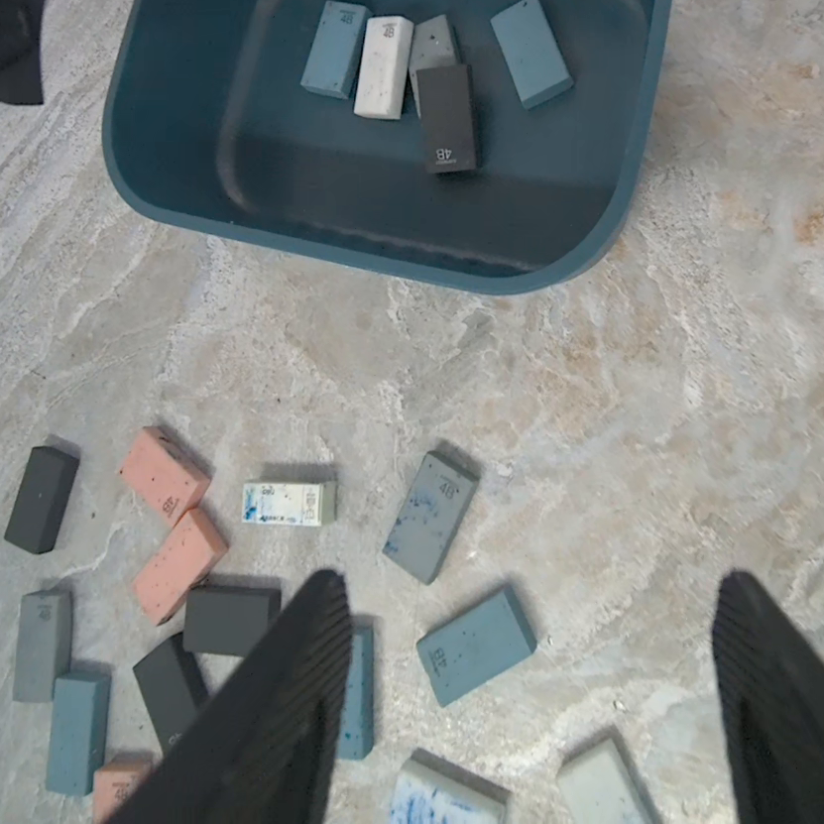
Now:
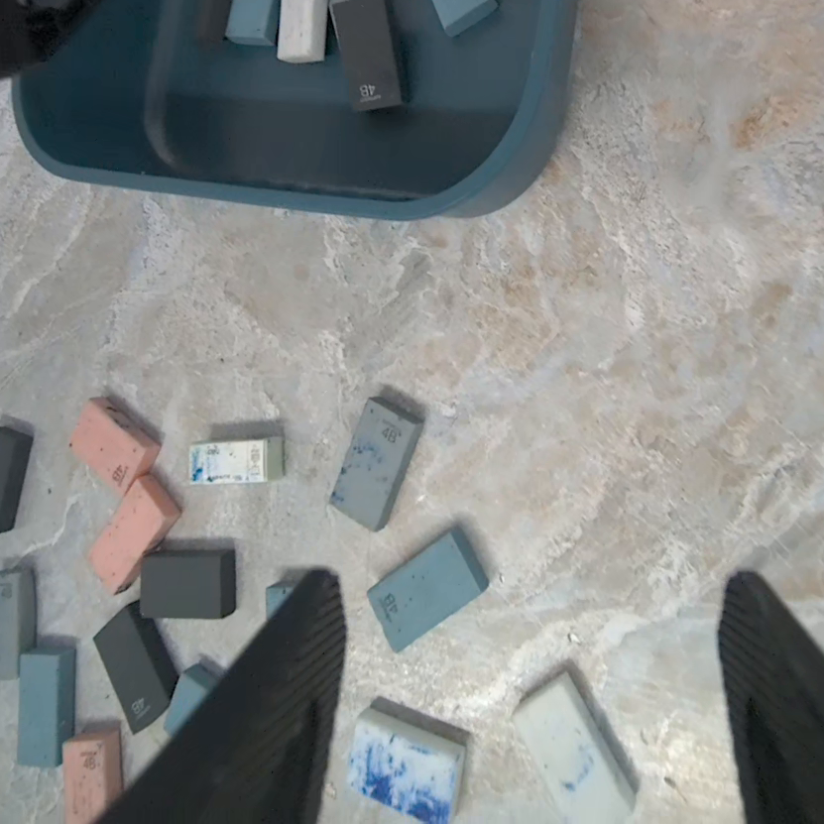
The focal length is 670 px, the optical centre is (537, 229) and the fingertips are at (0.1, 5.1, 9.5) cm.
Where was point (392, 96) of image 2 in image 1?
[466, 161]
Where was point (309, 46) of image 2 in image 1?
[387, 105]
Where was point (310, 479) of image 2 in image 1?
[362, 526]
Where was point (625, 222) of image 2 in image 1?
[687, 303]
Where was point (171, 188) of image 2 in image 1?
[243, 235]
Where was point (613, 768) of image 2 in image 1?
out of view
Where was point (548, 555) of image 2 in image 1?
[597, 621]
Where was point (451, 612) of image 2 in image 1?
[499, 670]
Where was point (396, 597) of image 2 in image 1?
[445, 652]
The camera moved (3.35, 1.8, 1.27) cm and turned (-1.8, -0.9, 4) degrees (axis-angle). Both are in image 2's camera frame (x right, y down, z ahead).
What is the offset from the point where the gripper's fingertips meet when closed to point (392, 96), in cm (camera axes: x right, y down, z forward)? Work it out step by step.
Match in image 1: (466, 161)
Lens distortion: small
Corrected for the turn = (466, 161) rotated by (1.8, 0.9, -4) degrees = (471, 145)
Shift in x = 471 - 392 = 79 px
Pixels from centre = 471 - 537 = -66 px
Depth = (focal length · move right - pixels from centre · move ahead) / shift = (670 · 3.35 - (-66) · 1.27) / 79 = (2244.5 - (-83.82)) / 79 = 2328.32 / 79 = 29.5 cm
Right of the camera ≈ -6.4 cm
Down from the camera ≈ -5.4 cm
Offset = (right, down, depth) - fingertips = (-6.4, -5.4, 29.5) - (0.1, 5.1, 9.5) = (-6.5, -10.5, 20.0) cm
Between the fingers? no
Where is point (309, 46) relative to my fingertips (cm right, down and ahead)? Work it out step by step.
Match in image 1: (387, 105)
Lens distortion: small
Corrected for the turn = (387, 105) rotated by (1.8, 0.9, -4) degrees = (388, 94)
Shift in x = 388 - 309 = 79 px
Pixels from centre = 388 - 537 = -149 px
Depth = (focal length · move right - pixels from centre · move ahead) / shift = (670 · 3.35 - (-149) · 1.27) / 79 = (2244.5 - (-189.23)) / 79 = 2433.73 / 79 = 30.8 cm
Right of the camera ≈ -10.4 cm
Down from the camera ≈ -7.8 cm
Offset = (right, down, depth) - fingertips = (-10.4, -7.8, 30.8) - (0.1, 5.1, 9.5) = (-10.5, -12.9, 21.3) cm
Between the fingers? no
